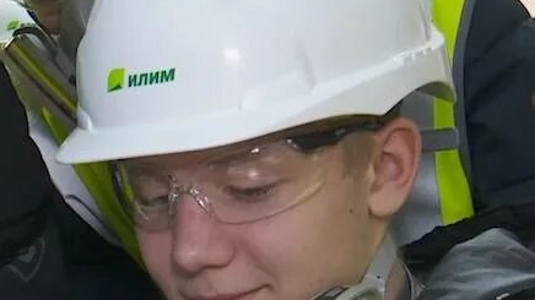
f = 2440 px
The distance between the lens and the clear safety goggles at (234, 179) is 1.42 metres.
